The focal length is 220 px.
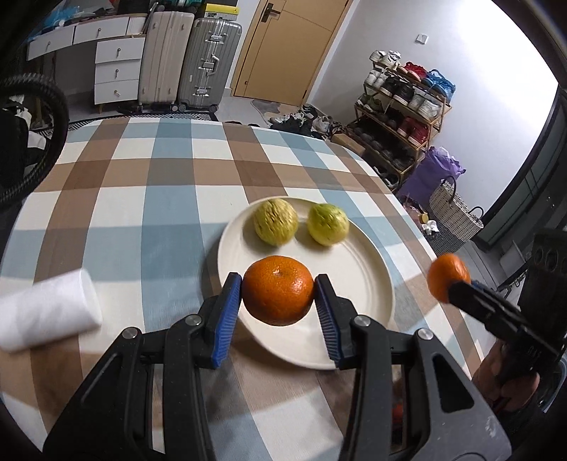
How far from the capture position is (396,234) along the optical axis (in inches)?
13.94

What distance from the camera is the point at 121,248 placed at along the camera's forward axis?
172 millimetres

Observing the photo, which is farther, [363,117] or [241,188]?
[363,117]

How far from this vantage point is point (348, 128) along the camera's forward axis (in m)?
1.60

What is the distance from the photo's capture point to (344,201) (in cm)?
36.3

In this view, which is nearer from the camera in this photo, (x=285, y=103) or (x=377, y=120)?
(x=377, y=120)

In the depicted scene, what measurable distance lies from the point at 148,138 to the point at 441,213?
3.852ft

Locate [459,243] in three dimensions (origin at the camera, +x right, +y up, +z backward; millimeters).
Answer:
(986, -116, -871)

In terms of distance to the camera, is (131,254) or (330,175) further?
(330,175)

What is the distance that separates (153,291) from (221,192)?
15.4cm

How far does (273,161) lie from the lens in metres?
0.37

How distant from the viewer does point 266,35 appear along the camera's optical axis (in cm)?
148.2

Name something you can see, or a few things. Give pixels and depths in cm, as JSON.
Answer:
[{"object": "cream plate", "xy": [358, 280], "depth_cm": 24.5}, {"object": "orange", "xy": [277, 290], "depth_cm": 10.7}, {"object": "green fruits", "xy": [275, 222], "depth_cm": 21.0}]

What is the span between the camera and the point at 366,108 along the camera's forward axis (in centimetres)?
141.0

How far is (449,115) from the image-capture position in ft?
3.47

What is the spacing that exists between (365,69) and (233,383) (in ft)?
7.59

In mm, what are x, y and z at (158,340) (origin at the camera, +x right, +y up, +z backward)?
(-47, -47, -67)

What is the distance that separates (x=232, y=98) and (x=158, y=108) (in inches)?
32.60
